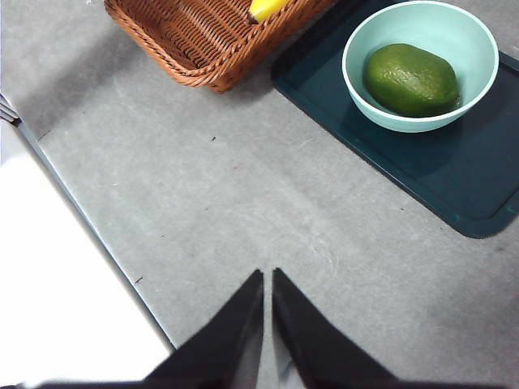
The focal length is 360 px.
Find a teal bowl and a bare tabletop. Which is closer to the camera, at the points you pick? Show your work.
Teal bowl: at (478, 76), depth ≈ 30.4 cm
Bare tabletop: at (242, 211), depth ≈ 34.7 cm
Comparison: 30.4 < 34.7
Answer: teal bowl
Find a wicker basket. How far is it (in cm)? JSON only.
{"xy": [203, 40], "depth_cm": 42.4}
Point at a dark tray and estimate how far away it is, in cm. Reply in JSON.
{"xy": [454, 178], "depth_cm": 31.5}
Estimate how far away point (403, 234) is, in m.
0.311
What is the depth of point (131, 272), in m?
0.350
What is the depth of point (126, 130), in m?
0.409
